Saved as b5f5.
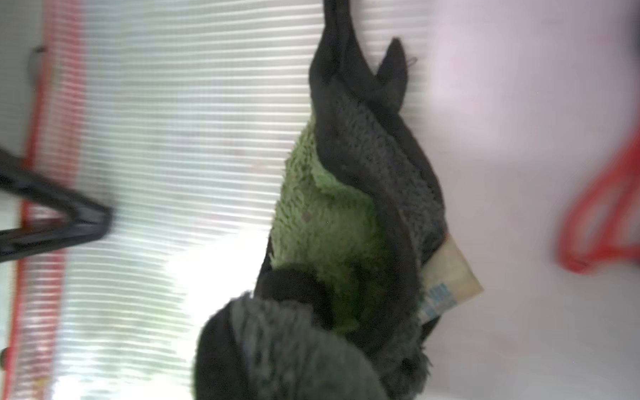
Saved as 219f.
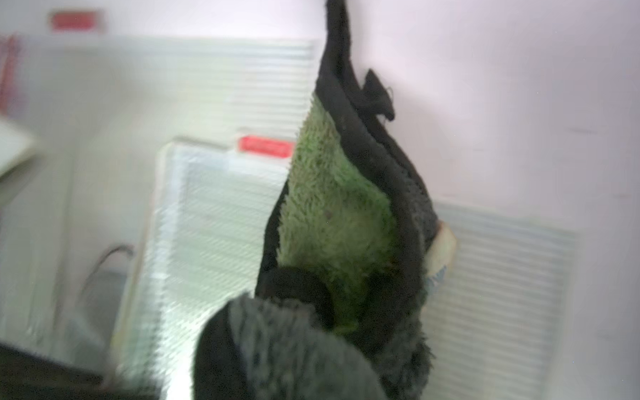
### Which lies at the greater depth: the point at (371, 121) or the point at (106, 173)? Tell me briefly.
Farther: the point at (106, 173)

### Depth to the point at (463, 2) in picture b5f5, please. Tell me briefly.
The camera is 3.4 in from the point at (463, 2) in picture b5f5.

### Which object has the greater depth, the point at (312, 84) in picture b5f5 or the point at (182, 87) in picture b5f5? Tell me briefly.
It's the point at (182, 87) in picture b5f5.

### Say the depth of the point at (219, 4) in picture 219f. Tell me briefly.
4.7 in or so.

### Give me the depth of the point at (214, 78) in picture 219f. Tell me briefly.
Roughly 4.6 in from the viewpoint.

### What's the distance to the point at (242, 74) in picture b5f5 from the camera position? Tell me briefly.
Estimated at 4.1 in.

